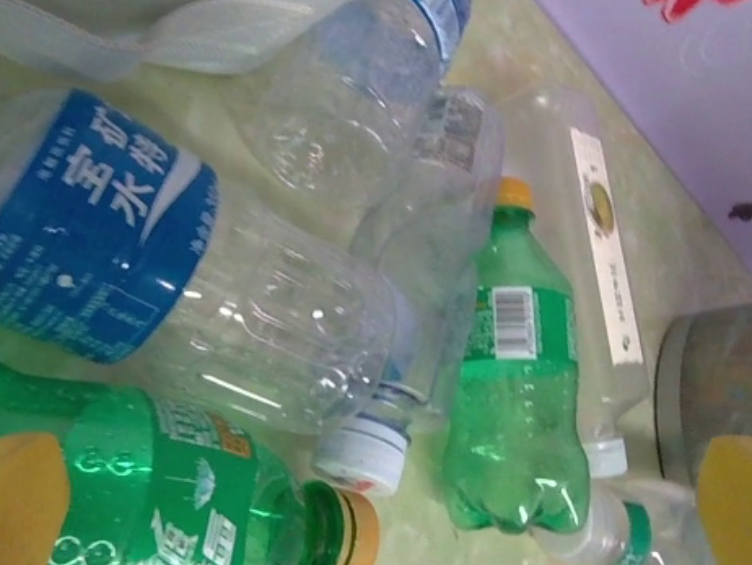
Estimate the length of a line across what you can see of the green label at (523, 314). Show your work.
True size ≈ 3.1 cm
Opposite edges: (520, 358), (526, 287)
Apparent size = √((526 - 520)² + (358 - 287)²) = 71 px
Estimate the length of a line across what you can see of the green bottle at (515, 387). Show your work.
True size ≈ 15.9 cm
Opposite edges: (515, 179), (515, 533)
Apparent size = 533 - 179 = 354 px
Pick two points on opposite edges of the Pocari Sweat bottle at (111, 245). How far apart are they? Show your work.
True size ≈ 5.9 cm
Opposite edges: (70, 349), (156, 134)
Apparent size = √((156 - 70)² + (349 - 134)²) = 232 px
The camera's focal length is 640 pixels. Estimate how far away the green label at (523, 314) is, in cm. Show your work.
Depth = focal length × true size / apparent size = 640 × 3.1 / 71 = 27.9 cm
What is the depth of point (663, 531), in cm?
32.6
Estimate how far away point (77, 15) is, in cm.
17.9
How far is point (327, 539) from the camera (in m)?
0.195
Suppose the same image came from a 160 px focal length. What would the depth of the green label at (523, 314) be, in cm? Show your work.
Depth = focal length × true size / apparent size = 160 × 3.1 / 71 = 7.0 cm
